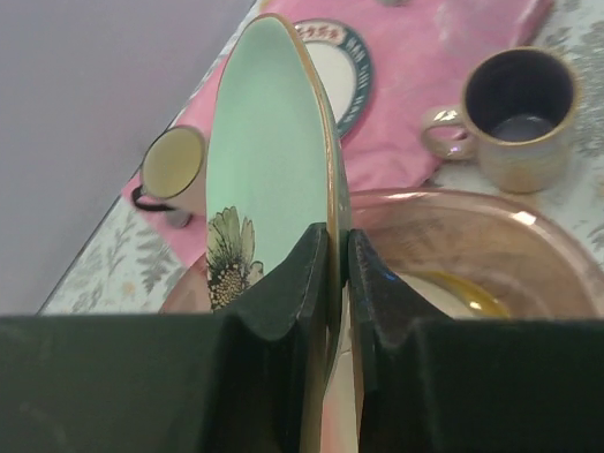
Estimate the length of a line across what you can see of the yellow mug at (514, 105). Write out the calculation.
True size: about 11.2 cm
Edge pixels: (481, 168), (544, 49)
Size in the image = sqrt((544 - 481)^2 + (168 - 49)^2) = 135 px
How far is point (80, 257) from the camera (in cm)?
62.4
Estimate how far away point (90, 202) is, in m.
0.630
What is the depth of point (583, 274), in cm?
25.4
